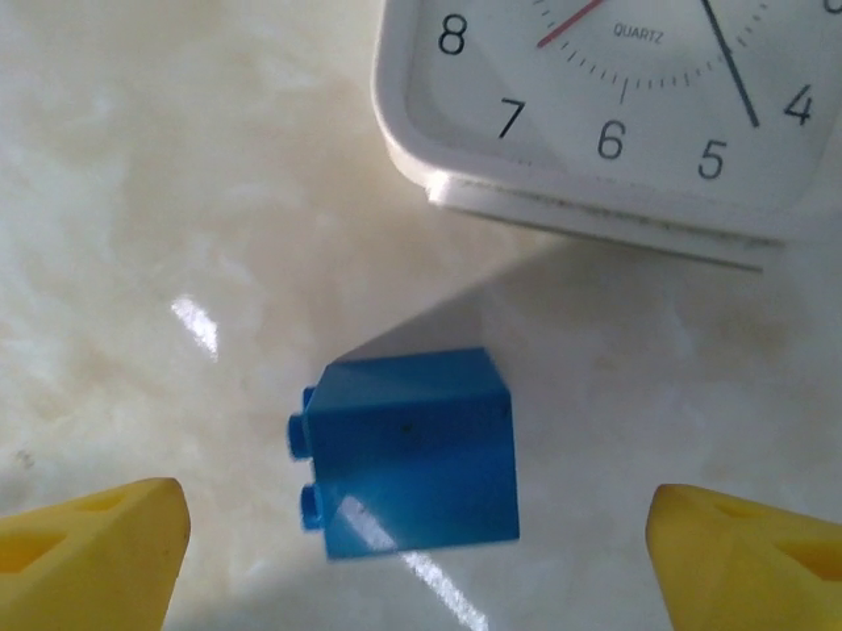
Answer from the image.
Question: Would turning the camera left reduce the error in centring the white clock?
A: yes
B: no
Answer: B

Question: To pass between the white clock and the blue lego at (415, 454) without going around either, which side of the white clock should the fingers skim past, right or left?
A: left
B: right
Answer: A

